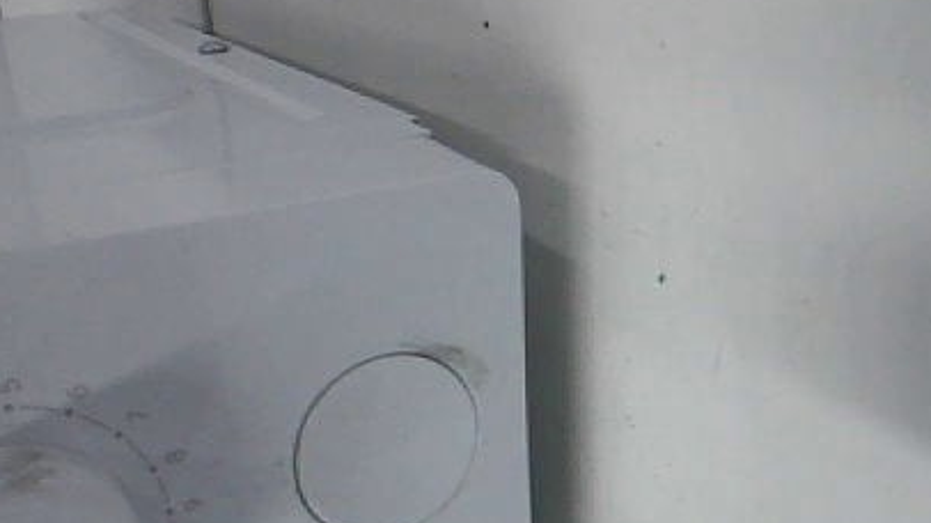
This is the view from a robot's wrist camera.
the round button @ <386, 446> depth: 20.5 centimeters.
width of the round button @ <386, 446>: 3.5 centimeters.
